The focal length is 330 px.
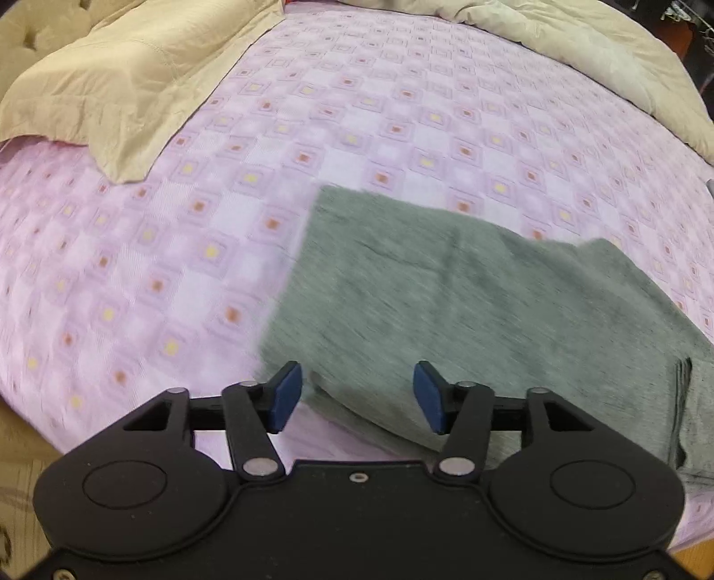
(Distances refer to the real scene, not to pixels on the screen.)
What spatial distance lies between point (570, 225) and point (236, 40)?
1.830 feet

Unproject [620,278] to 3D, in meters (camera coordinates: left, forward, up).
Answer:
(-0.248, 0.252, 0.019)

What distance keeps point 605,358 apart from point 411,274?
18.4 cm

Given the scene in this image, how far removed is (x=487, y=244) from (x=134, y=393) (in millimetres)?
289

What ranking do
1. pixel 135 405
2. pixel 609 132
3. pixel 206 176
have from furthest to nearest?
pixel 609 132
pixel 206 176
pixel 135 405

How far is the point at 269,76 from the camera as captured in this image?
1.167 feet

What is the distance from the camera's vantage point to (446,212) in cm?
25.4

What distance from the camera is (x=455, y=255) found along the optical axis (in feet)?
0.77

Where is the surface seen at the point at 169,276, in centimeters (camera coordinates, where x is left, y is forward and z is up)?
(15.2, 23.4, 1.7)

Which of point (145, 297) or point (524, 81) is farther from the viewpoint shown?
point (524, 81)

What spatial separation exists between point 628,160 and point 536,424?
51.9 centimetres

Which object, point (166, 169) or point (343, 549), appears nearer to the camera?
point (343, 549)

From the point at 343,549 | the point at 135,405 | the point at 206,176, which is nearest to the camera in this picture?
the point at 343,549

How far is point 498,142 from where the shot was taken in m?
0.32

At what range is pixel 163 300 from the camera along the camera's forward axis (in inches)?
8.89

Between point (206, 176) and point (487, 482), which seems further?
point (206, 176)

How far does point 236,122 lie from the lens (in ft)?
1.02

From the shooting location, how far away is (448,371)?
7.93 inches

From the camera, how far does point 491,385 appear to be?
0.655ft

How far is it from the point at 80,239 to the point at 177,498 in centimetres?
32.9

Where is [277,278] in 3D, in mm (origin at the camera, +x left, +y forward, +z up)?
(61, 238, 14)

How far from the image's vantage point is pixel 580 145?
1.139 ft

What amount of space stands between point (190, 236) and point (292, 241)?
90 mm
